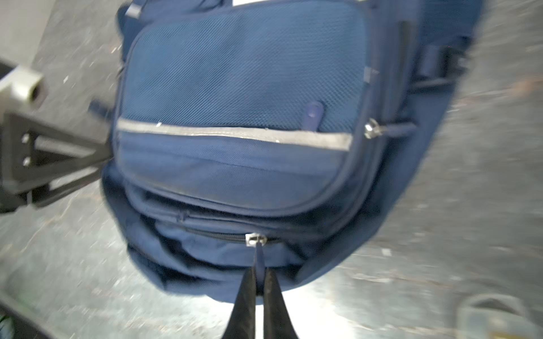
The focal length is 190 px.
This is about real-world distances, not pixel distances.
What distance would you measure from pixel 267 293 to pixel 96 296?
0.331 metres

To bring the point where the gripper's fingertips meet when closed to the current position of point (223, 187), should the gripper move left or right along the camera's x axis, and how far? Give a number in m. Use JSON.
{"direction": "left", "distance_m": 0.026}

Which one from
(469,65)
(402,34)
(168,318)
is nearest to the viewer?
(402,34)

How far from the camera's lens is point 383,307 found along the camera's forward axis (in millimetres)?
175

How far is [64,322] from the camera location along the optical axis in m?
0.277

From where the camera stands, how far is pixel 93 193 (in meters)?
0.308

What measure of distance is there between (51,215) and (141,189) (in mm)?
307

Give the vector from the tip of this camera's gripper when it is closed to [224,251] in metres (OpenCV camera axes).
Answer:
(-0.027, 0.011, 0.058)

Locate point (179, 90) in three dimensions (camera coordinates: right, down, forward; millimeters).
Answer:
(-69, -63, 163)

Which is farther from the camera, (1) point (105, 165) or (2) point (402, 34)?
(1) point (105, 165)

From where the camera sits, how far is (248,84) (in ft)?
0.461

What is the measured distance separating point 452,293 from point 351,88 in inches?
7.46

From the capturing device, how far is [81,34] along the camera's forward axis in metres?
0.407

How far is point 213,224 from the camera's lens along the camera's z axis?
14.2 centimetres

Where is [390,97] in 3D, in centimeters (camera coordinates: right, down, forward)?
(8.1, -4.2, 11.8)

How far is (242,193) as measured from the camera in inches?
5.21

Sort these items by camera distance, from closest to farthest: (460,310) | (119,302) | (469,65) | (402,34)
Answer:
1. (402,34)
2. (460,310)
3. (469,65)
4. (119,302)

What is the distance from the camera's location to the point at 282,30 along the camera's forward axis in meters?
0.137

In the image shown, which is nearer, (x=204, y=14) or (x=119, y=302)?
(x=204, y=14)

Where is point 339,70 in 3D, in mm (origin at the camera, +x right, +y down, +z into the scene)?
(50, -59, 120)

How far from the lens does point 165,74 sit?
17.2 cm

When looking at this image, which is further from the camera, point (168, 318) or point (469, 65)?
point (168, 318)

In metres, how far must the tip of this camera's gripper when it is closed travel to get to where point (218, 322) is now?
0.170

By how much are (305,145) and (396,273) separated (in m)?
0.156

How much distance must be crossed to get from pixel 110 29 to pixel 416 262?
59.5 cm

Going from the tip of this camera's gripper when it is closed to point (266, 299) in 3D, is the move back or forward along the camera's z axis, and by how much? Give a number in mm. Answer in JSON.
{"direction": "back", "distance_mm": 23}

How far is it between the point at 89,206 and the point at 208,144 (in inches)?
11.70
